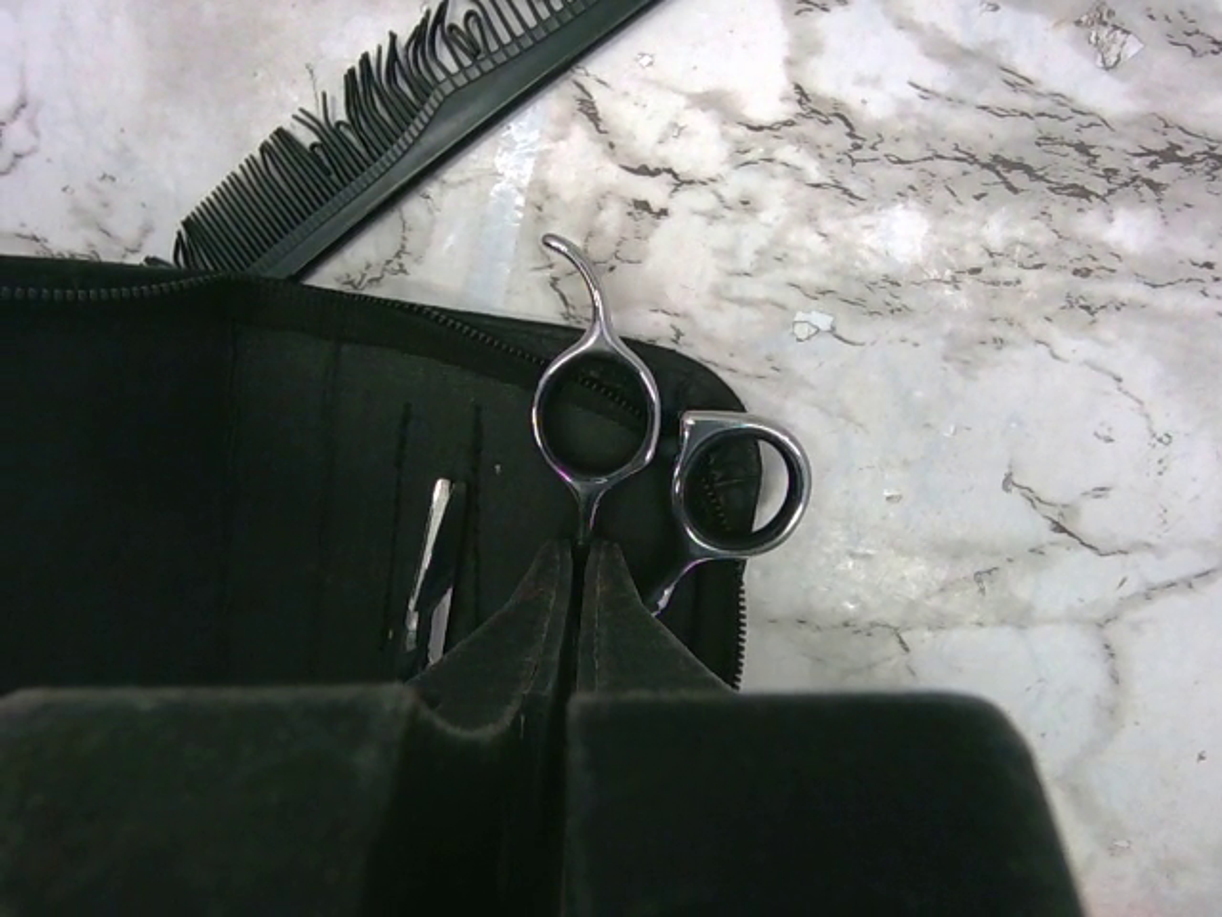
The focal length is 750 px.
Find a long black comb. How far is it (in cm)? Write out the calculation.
Location: (422, 96)
Opposite edges: (361, 59), (441, 164)
Span in pixels = sqrt((441 - 361)**2 + (164 - 59)**2) = 132 px
Real span ~ 2.3 cm
Distance = focal length * real span / span in pixels = 750 * 2.3 / 132 = 13.1 cm
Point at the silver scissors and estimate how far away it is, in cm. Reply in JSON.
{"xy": [701, 428], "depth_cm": 14.2}
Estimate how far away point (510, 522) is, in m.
0.153
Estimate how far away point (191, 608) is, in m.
0.160
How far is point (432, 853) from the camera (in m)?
0.043
